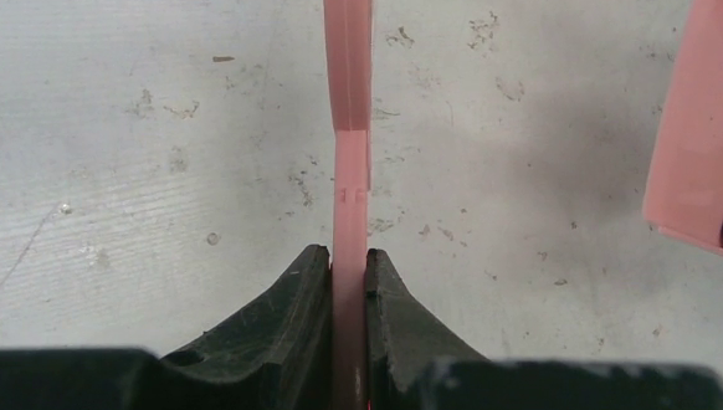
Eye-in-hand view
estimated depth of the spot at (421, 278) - 35 cm
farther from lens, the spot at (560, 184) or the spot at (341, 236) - the spot at (560, 184)
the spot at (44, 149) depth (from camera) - 29 cm
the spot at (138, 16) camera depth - 31 cm
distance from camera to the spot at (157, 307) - 29 cm
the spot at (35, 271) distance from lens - 28 cm
